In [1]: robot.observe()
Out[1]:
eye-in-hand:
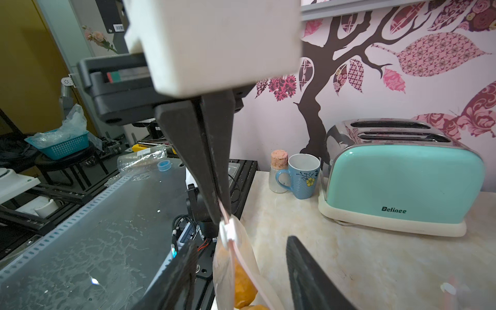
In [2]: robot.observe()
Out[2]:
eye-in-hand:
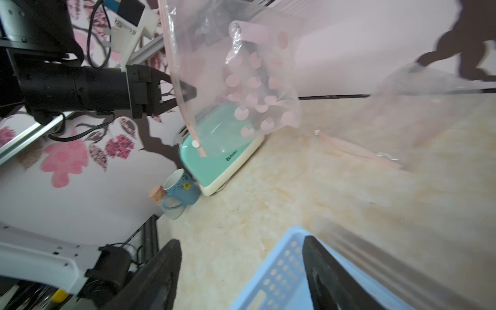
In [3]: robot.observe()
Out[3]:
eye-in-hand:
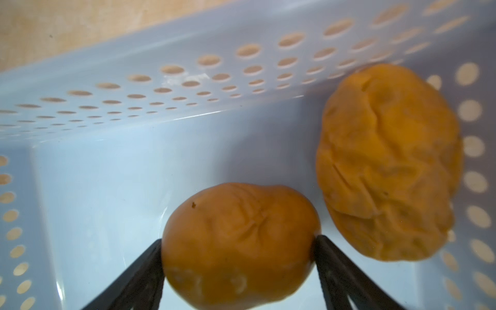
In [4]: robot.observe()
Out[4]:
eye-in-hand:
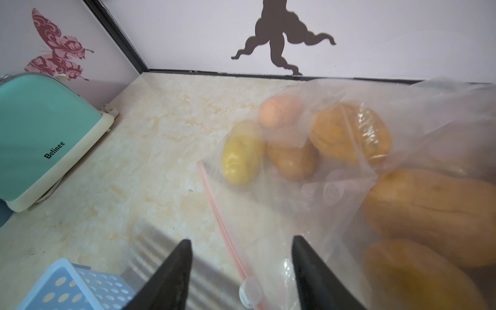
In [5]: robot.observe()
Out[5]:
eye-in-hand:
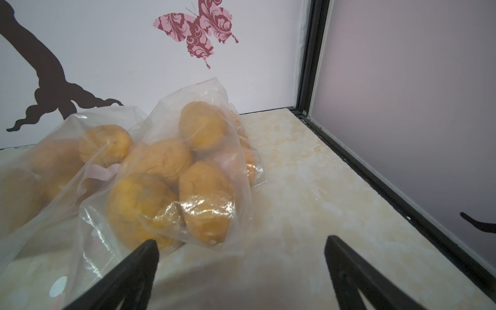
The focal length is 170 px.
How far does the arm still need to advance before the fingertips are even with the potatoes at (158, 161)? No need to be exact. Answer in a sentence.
The forward distance from the fingertips along the approach axis to the potatoes at (158, 161) is 113mm.

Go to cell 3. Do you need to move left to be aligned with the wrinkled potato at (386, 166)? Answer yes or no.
no

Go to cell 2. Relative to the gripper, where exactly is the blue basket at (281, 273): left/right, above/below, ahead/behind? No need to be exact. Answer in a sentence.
The fingertips will meet the blue basket at (281, 273) after a gripper-frame move of 57mm to the right, 175mm down and 88mm forward.

